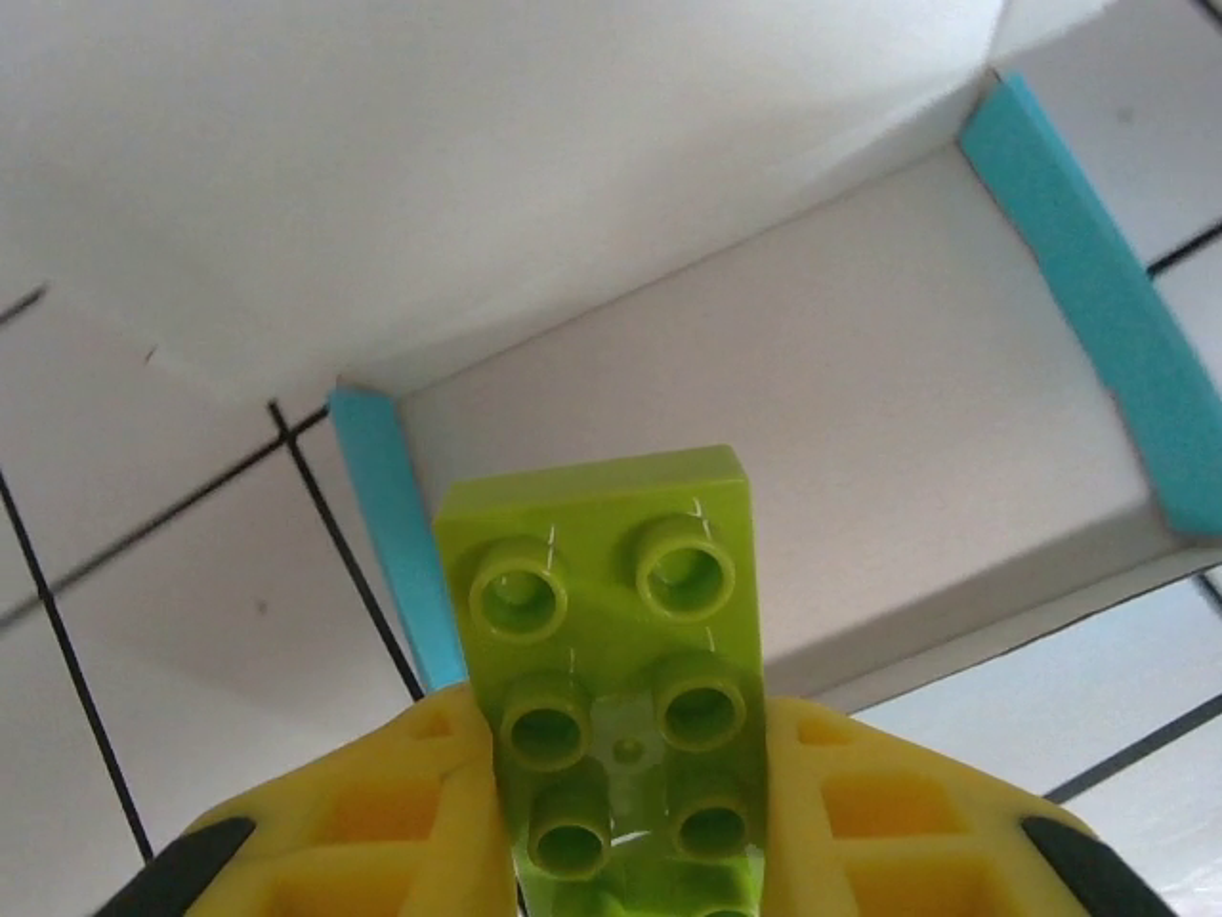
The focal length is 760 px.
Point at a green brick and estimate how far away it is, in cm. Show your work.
Location: (600, 577)
Edges: (479, 702), (761, 678)
Size in the image = √((761 - 479)² + (702 - 678)²) = 283 px
True size ≈ 3.1 cm
Distance = focal length × true size / size in the image = 760 × 3.1 / 283 = 8.3 cm
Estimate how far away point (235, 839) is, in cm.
6.2
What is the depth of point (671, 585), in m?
0.080
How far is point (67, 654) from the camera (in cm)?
24.5
